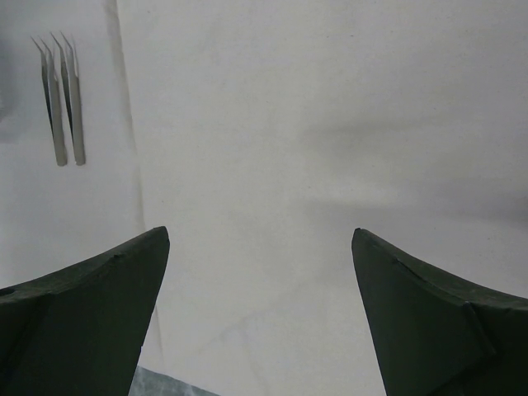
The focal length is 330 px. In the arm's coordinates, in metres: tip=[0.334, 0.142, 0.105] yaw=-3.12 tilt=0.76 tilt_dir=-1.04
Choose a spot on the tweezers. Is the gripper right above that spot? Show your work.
Tweezers: at (50, 82)
Spot straight below the gripper: (318, 196)
Error right in the image: about -0.268 m
Error up in the image: about 0.088 m
Image right, in the arm's axes = (cos(yaw), sin(yaw)) = (cos(-3.12), sin(-3.12)) = (-1.000, -0.022)
Image up, in the arm's axes = (-sin(yaw), cos(yaw)) = (0.022, -1.000)
Move = error right * image right + error up * image up = -0.268 * (-1.000, -0.022) + 0.088 * (0.022, -1.000) = (0.270, -0.082) m
New position = tip + move = (0.334, 0.142) + (0.270, -0.082) = (0.604, 0.060) m
Length of the move = sqrt(0.270^2 + (-0.082)^2) = 0.282 m
Lined up (within 0.02 m)? 0.282 >= 0.02, so no
